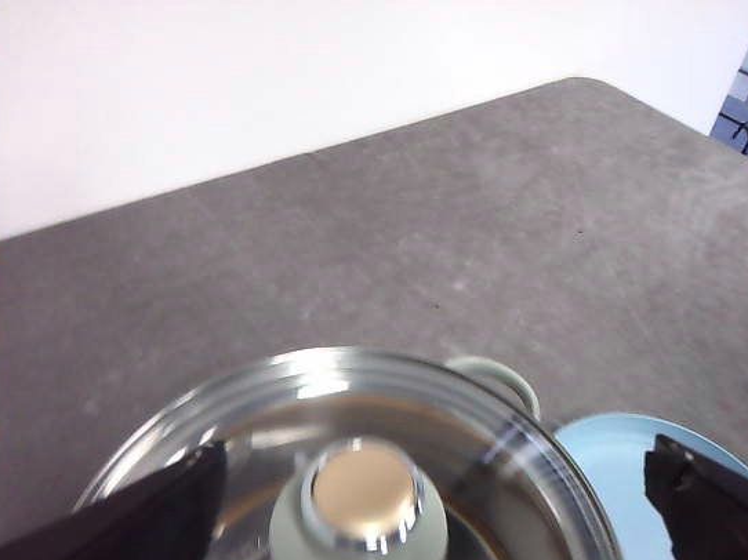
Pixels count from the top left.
Prompt: How far into the scene is the lid at pixel <378, 465>, counting from the camera, in inches? Reply in plain English.
Response: Roughly 9.9 in from the viewpoint.

Prompt: Horizontal and vertical move so the jaws point at the lid at pixel <378, 465>, in inches? Reply in plain English.
Response: Approximately 1.0 in left and 2.7 in down.

